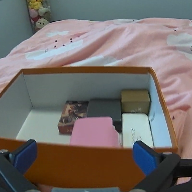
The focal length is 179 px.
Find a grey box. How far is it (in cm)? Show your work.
Pixel: (103, 107)
Edges: (87, 114), (121, 115)
Size in pixels = sqrt((121 - 87)^2 + (115 - 114)^2) = 34 px
Actual size ≈ 7.1 cm
Depth = focal length * actual size / size in pixels = 179 * 7.1 / 34 = 37.4 cm
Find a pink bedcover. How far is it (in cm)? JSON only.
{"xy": [172, 53], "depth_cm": 48.0}
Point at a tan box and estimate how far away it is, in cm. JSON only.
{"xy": [135, 98], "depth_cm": 35.5}
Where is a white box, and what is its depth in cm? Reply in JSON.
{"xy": [136, 130], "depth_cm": 32.5}
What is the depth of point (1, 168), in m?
0.073
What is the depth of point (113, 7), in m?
1.807
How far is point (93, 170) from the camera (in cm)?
22.5
